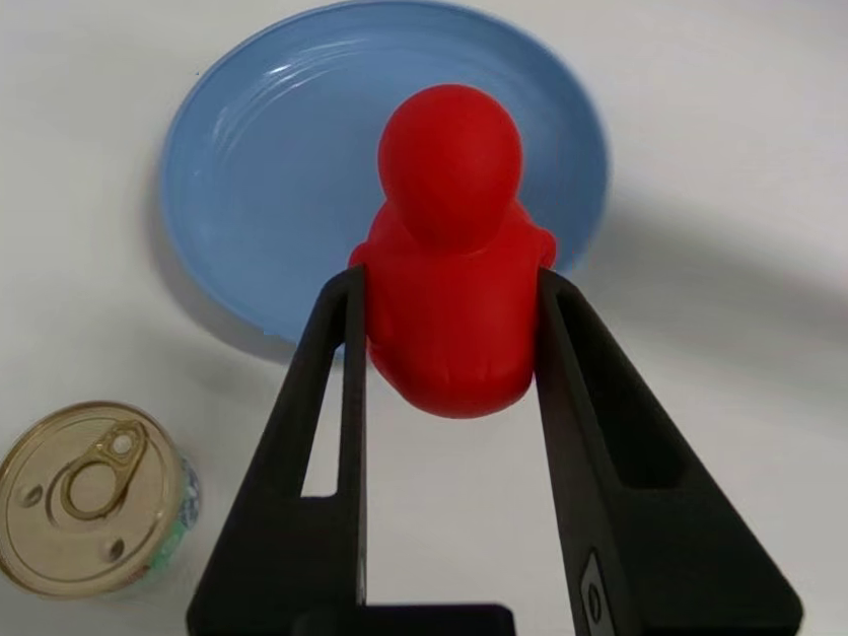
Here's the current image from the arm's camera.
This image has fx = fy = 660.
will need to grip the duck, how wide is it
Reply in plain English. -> I'd say 1.3 in.
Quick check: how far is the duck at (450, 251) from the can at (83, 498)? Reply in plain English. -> Looks like 7.0 in.
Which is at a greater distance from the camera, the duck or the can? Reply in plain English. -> The can, it's more distant.
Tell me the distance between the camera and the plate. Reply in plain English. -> Somewhere near 12.7 in.
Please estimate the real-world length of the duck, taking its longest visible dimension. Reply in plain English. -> Estimated 2.1 in.
